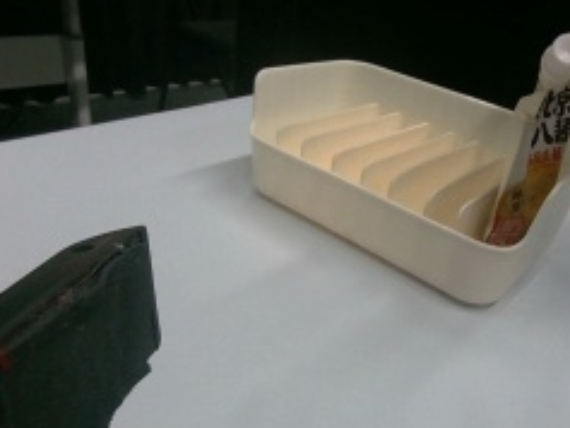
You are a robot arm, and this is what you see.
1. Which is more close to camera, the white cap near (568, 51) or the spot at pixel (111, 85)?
Between the white cap near (568, 51) and the spot at pixel (111, 85), the one closer to the camera is the white cap near (568, 51).
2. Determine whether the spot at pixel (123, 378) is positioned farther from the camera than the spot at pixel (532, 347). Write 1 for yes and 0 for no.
0
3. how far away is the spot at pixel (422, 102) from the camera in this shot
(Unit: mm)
From where the picture was taken, the spot at pixel (422, 102) is about 431 millimetres away.
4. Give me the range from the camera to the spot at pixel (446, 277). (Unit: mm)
Judging by eye, the spot at pixel (446, 277) is 313 millimetres from the camera.
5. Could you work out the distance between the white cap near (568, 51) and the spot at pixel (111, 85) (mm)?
Straight-line distance, the white cap near (568, 51) to the spot at pixel (111, 85): 2364 millimetres.
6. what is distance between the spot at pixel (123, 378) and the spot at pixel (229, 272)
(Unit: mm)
The actual distance between the spot at pixel (123, 378) and the spot at pixel (229, 272) is close to 251 millimetres.
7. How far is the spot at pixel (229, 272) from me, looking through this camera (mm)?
The depth at the spot at pixel (229, 272) is 331 millimetres.
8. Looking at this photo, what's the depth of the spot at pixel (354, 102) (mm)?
From the lens, the spot at pixel (354, 102) is about 469 millimetres away.
